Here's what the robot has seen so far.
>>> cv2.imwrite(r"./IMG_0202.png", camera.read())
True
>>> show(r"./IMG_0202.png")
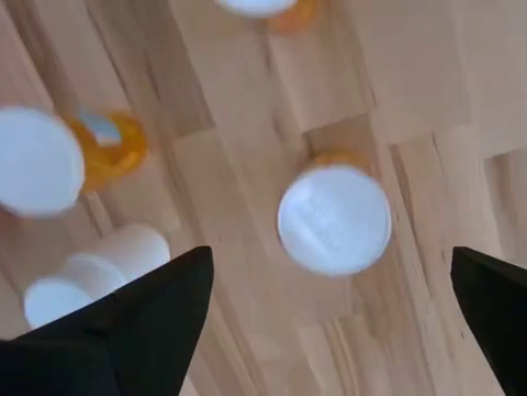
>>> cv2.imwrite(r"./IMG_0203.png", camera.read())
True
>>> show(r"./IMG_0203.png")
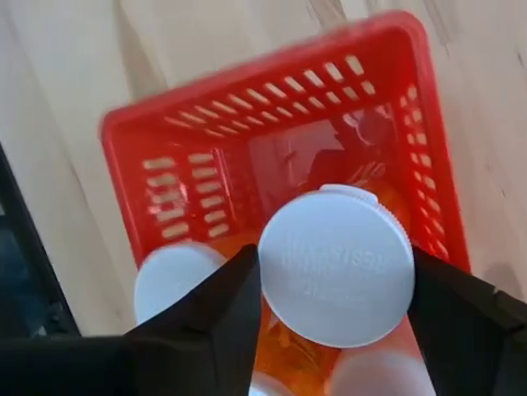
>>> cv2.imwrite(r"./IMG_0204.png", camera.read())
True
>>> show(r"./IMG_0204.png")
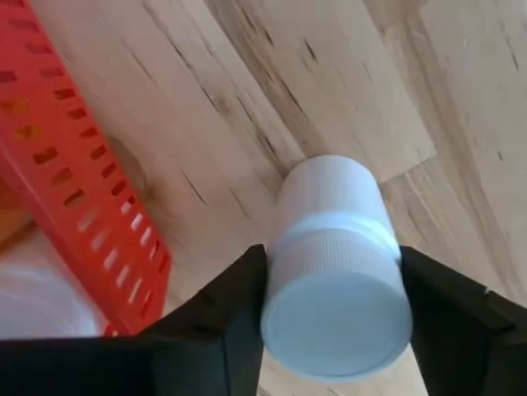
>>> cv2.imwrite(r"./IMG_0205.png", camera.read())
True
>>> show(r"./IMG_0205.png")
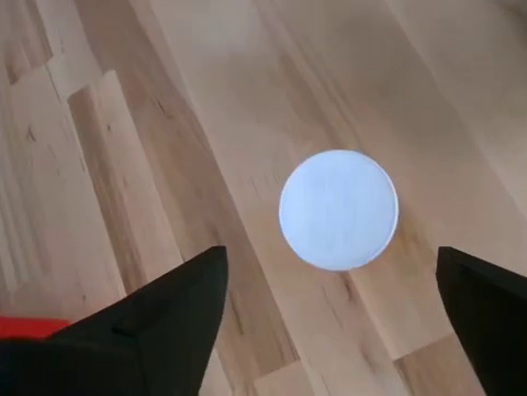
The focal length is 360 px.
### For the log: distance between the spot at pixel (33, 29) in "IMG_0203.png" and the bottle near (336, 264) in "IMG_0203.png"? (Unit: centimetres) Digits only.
20.5

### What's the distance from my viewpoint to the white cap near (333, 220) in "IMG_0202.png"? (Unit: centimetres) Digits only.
13.7

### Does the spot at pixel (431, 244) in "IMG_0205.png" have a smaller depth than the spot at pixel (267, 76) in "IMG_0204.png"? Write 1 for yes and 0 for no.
0

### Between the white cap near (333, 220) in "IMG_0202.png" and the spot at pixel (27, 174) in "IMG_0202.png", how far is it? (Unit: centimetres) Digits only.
12.8

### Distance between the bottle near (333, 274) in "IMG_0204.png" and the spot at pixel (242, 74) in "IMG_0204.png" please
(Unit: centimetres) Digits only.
8.2

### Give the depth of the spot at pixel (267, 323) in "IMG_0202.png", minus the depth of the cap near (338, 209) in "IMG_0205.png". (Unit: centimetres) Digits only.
10.6

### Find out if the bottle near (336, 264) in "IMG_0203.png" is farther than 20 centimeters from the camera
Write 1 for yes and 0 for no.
0

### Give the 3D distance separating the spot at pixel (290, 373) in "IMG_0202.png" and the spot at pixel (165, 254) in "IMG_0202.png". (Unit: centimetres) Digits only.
11.7

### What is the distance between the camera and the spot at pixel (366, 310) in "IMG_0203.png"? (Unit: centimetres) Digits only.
9.0

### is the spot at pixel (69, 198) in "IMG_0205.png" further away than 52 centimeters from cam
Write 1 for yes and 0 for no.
0

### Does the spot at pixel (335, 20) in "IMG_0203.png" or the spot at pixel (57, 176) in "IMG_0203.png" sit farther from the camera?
spot at pixel (57, 176) in "IMG_0203.png"

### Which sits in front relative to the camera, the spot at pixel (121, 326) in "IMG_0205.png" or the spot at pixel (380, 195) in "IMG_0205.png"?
spot at pixel (121, 326) in "IMG_0205.png"

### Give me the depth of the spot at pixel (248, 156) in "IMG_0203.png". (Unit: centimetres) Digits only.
17.1

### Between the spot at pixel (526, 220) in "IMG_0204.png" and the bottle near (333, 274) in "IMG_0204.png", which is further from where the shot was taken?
spot at pixel (526, 220) in "IMG_0204.png"

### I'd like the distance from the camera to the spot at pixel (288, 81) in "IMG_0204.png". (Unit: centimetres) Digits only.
12.7

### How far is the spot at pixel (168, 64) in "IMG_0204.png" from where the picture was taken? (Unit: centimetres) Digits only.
13.0

